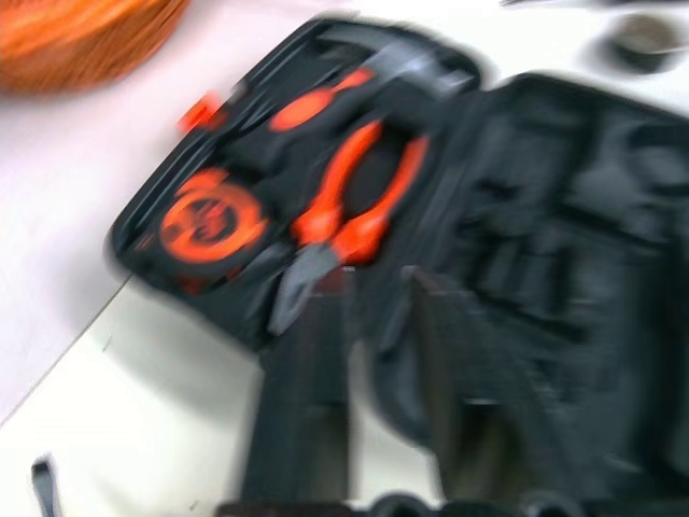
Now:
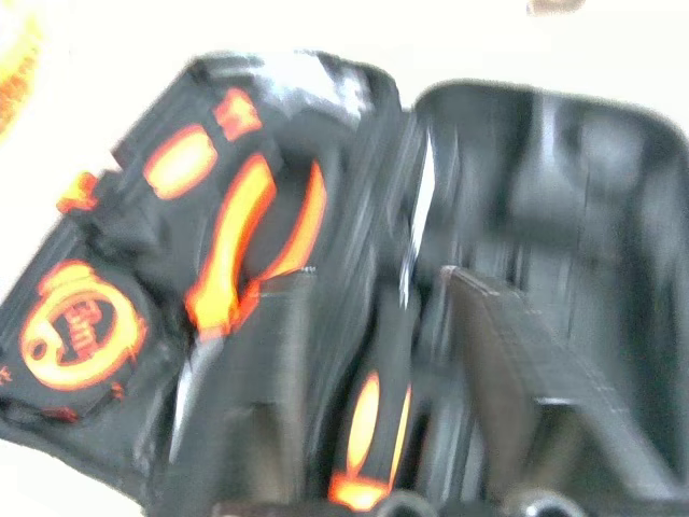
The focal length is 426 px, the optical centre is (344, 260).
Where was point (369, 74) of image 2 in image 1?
[473, 74]
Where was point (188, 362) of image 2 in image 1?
[289, 269]
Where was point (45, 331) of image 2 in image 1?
[178, 218]
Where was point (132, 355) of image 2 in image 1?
[247, 251]
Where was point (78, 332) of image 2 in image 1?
[206, 225]
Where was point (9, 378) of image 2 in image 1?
[151, 246]
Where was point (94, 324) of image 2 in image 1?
[219, 222]
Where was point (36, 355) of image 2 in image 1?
[172, 236]
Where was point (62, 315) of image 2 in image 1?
[193, 208]
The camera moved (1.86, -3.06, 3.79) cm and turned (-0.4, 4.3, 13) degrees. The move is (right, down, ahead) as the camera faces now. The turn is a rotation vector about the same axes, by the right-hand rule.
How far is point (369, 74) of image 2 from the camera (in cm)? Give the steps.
Match in image 1: (473, 74)
Lens distortion: small
With the camera's turn undone = (473, 74) rotated by (0.4, -4.3, -13) degrees = (395, 53)
Shift in x = 395 - 369 = 26 px
Pixels from centre = 395 - 344 = 51 px
Depth = (focal length * move right - pixels from centre * move ahead) / shift = (426 * 1.86 - 51 * 3.79) / 26 = (792.36 - 193.29) / 26 = 599.07 / 26 = 23.0 cm
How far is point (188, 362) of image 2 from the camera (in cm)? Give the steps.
Match in image 1: (289, 269)
Lens distortion: small
With the camera's turn undone = (289, 269) rotated by (0.4, -4.3, -13) degrees = (260, 282)
Shift in y = 282 - 362 = -80 px
Pixels from centre = 282 - 260 = 22 px
Depth = (focal length * move down - pixels from centre * move ahead) / shift = (426 * (-3.06) - 22 * 3.79) / (-80) = (-1303.56 - 83.38) / (-80) = -1386.94 / (-80) = 17.3 cm
